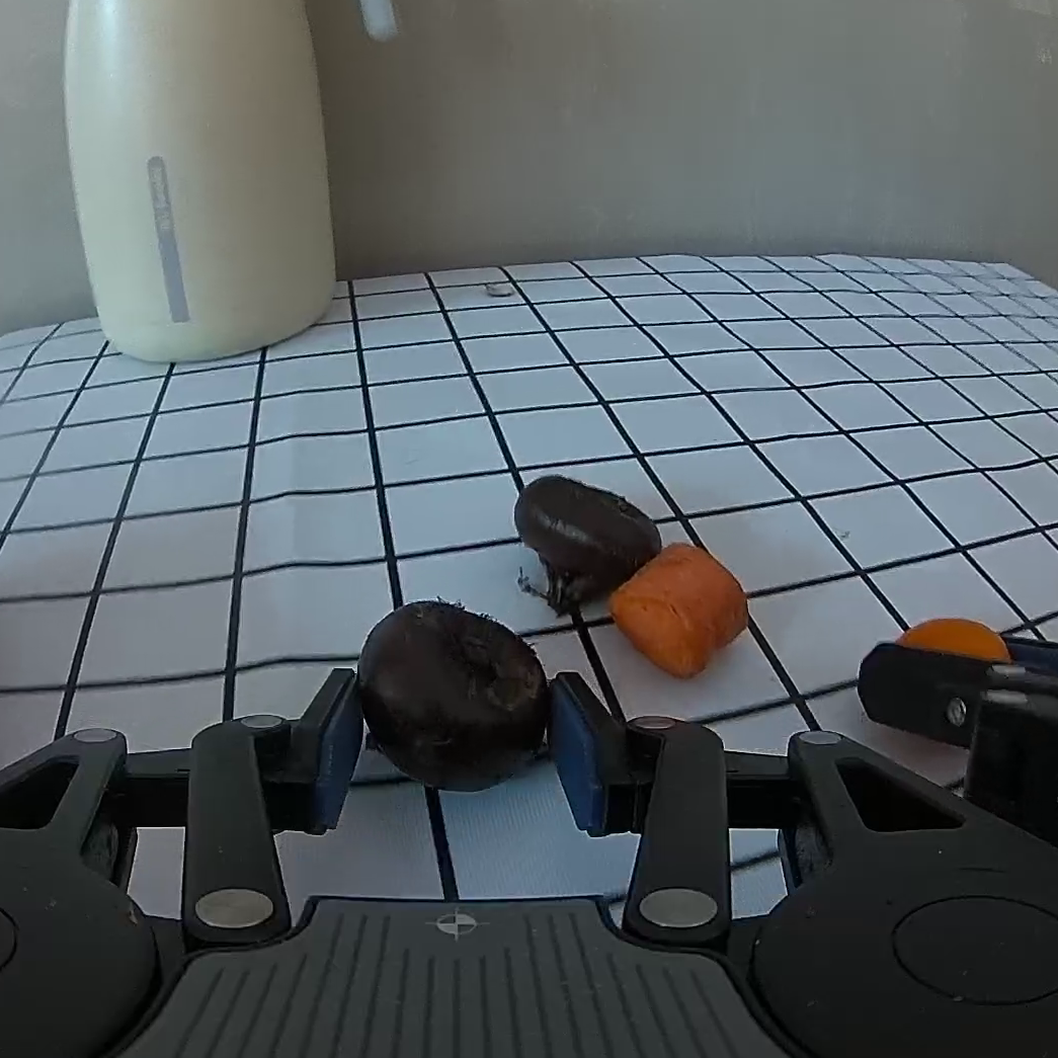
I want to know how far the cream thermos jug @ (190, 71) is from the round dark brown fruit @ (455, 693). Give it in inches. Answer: 11.5
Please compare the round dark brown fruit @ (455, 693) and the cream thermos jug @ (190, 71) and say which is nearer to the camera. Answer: round dark brown fruit
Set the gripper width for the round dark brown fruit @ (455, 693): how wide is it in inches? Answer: 1.4
